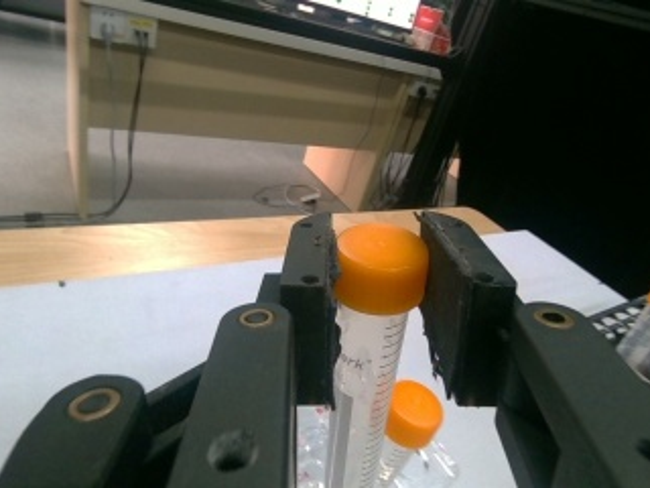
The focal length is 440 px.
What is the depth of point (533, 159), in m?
1.288
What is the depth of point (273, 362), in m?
0.061
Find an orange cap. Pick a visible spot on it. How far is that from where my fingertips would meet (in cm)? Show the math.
Where the fingertips would meet: at (369, 251), depth ≈ 11.2 cm
Orange cap: at (380, 283), depth ≈ 9.7 cm
Ahead = object depth - fingertip depth = 9.7 - 11.2 = -1.5 cm
Right of the fingertips ≈ 0.1 cm
Down from the fingertips ≈ 0.7 cm
Straight-line distance = √(ahead² + right² + down²) = √((-1.5)² + 0.1² + 0.7²) = 1.7 cm
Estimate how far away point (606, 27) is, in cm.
107.8
